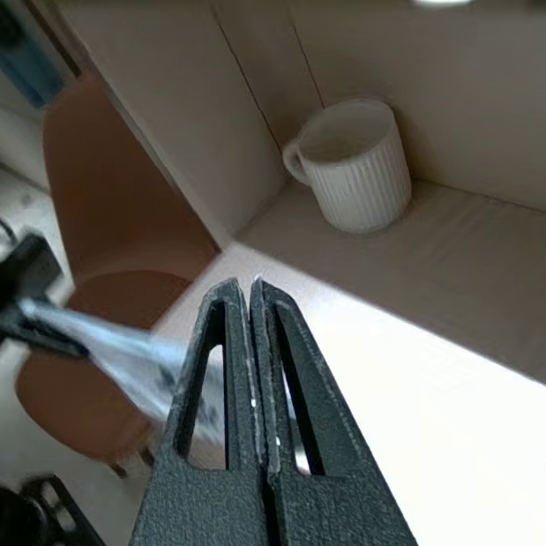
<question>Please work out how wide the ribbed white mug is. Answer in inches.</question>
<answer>3.7</answer>
